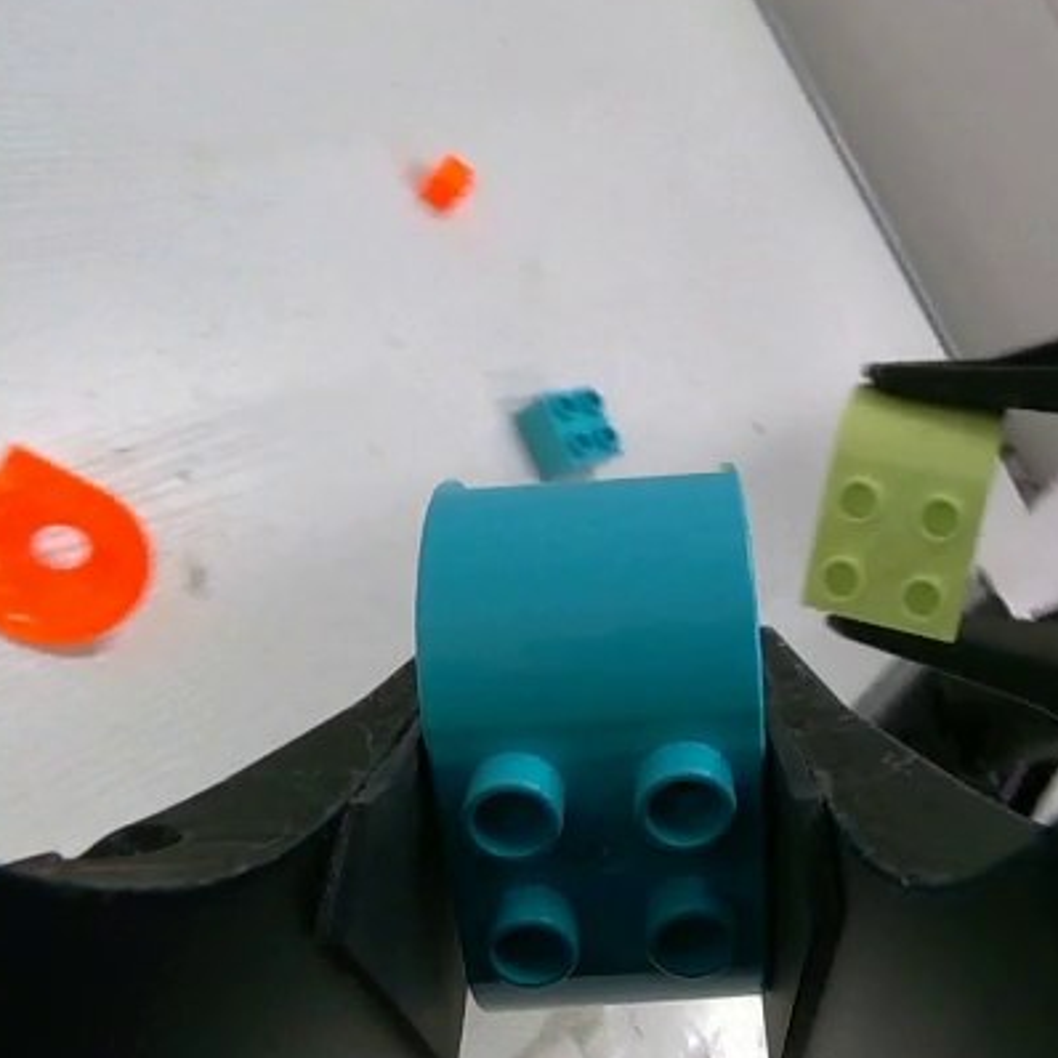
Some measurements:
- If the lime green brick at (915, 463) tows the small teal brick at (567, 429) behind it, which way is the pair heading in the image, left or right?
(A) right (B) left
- (A) right
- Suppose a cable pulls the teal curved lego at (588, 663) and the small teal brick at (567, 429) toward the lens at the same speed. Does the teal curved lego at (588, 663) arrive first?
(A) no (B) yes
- (B) yes
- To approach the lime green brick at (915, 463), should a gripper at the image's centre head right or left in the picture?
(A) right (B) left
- (A) right
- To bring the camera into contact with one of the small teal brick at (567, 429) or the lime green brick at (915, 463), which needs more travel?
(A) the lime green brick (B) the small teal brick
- (B) the small teal brick
